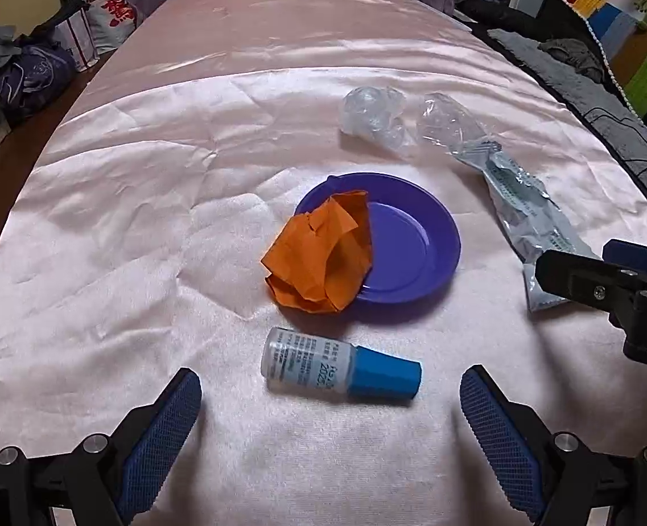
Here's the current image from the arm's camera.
Q: From where the camera is, is pixel (x=511, y=123) the more distant one compared to the orange paper @ (x=321, y=262)?
A: Yes
Q: What is the distance between the camera and the small blue-capped bottle @ (x=340, y=370)?
A: 114 mm
Q: Depth to pixel (x=391, y=41), please.
A: 342 mm
